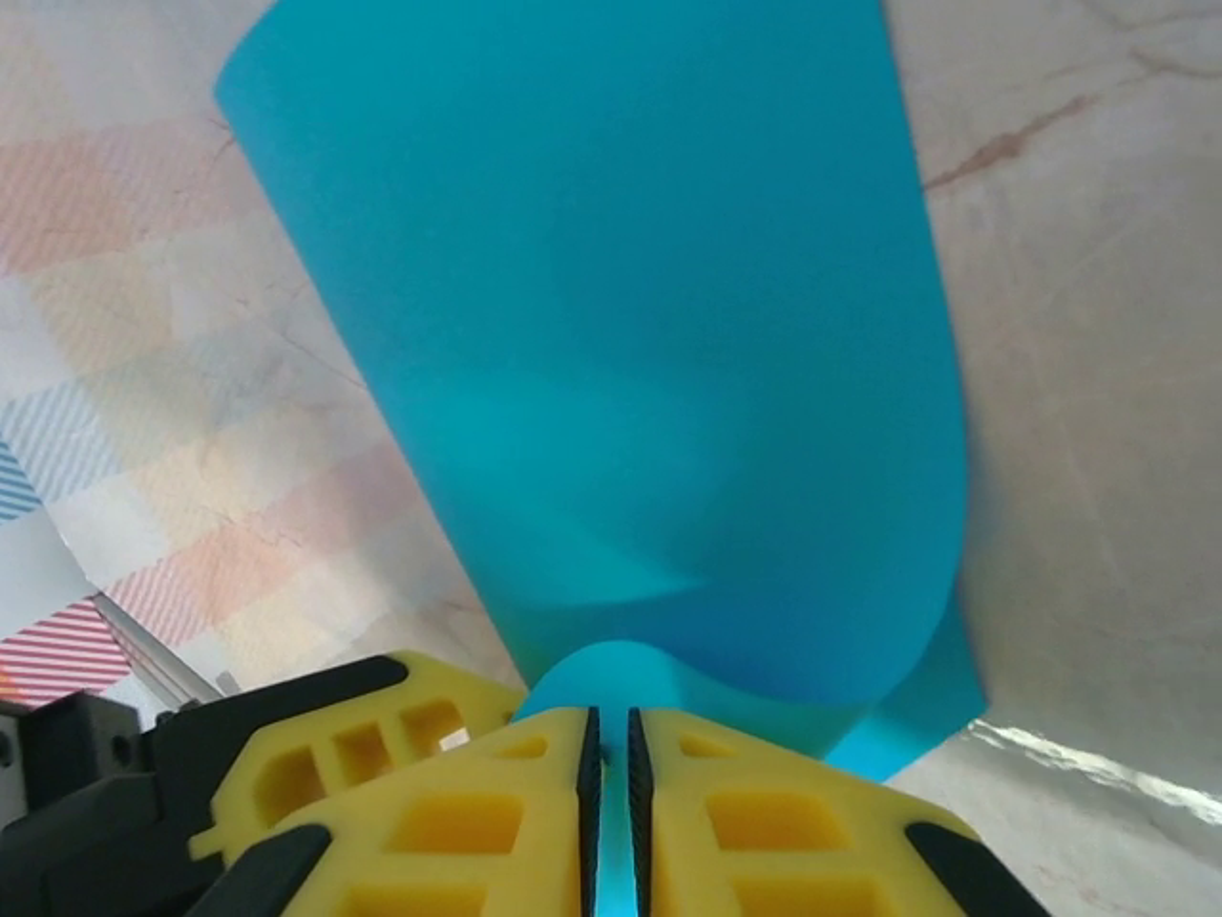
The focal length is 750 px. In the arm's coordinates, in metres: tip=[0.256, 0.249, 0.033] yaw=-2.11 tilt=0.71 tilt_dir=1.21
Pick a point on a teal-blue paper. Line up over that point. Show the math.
Teal-blue paper: pixel (701, 511)
Where the gripper would land: (625, 733)
Error right in the image ~ -0.003 m
Error up in the image ~ 0.024 m
Image right, in the arm's axes = (cos(yaw), sin(yaw)) = (cos(-2.11), sin(-2.11)) = (-0.513, -0.858)
Image up, in the arm's axes = (-sin(yaw), cos(yaw)) = (0.858, -0.513)
Move = error right * image right + error up * image up = -0.003 * (-0.513, -0.858) + 0.024 * (0.858, -0.513) = (0.022, -0.010) m
Goal = tip + move = (0.256, 0.249) + (0.022, -0.010) = (0.278, 0.239) m
Length of the move = sqrt(0.022**2 + (-0.010)**2) = 0.024 m
Lined up already (within 0.02 m)? 0.024 >= 0.02, so no
